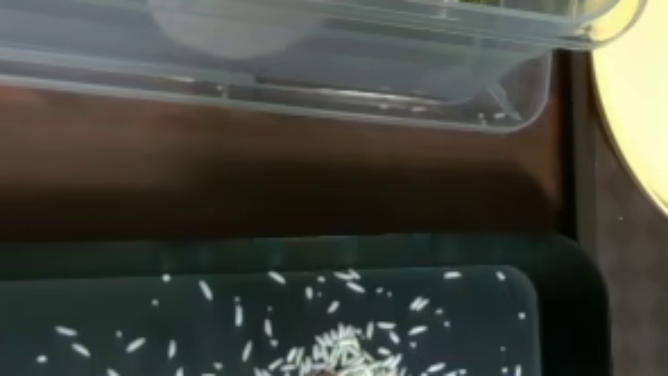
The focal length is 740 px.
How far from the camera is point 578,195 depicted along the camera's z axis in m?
0.283

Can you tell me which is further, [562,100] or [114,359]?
[562,100]

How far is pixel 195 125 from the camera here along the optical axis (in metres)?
0.277

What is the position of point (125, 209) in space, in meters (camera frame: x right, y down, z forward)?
(-0.072, 0.008, 0.270)

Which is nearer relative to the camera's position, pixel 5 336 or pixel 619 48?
pixel 5 336

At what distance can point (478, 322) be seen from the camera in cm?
27.3

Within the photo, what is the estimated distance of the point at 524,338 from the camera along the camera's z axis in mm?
274

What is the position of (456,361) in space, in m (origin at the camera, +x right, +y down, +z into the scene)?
(0.046, 0.065, 0.269)

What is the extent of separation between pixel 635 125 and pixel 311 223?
0.136 meters

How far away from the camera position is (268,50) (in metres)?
0.252

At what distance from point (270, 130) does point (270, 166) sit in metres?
0.013

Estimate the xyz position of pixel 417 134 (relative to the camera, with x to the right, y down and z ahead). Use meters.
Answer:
(0.033, -0.020, 0.284)

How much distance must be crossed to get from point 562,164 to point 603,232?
32mm

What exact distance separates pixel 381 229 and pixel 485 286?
0.149ft

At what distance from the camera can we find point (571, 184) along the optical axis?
11.26 inches

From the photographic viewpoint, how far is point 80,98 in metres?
0.275

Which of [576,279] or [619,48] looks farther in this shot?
[619,48]

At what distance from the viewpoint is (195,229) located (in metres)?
0.271

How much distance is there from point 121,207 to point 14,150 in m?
0.040

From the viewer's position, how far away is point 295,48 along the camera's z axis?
248 mm

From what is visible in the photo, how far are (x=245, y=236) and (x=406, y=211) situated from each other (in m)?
0.060
